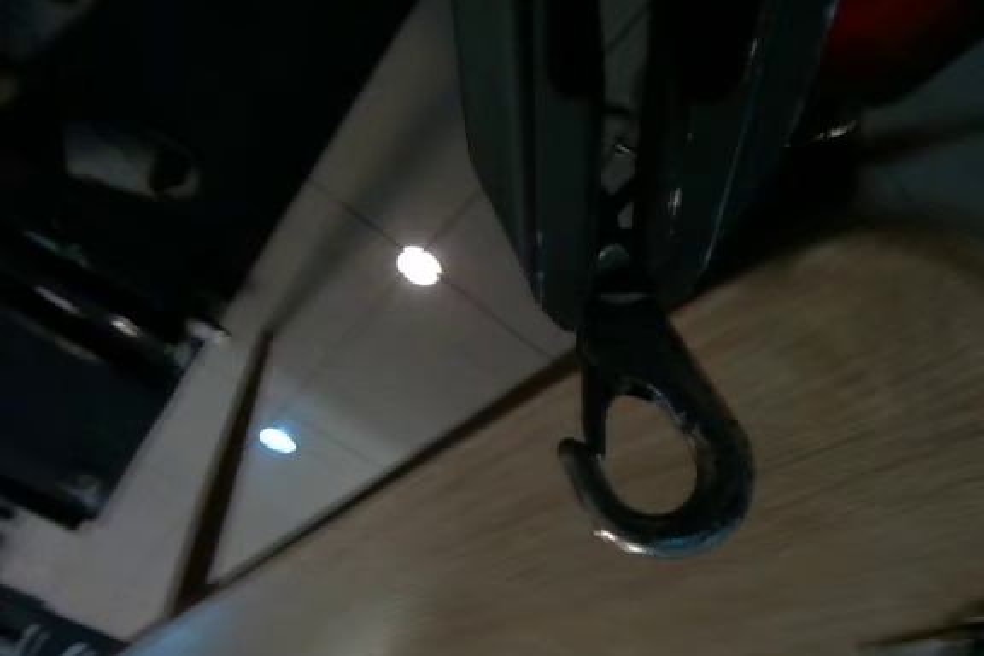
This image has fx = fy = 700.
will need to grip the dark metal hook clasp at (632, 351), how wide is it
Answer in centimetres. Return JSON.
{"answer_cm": 2.3}

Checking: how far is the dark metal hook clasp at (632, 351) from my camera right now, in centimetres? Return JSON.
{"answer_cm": 9.1}

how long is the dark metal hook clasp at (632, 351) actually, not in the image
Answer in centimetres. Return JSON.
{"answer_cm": 3.2}

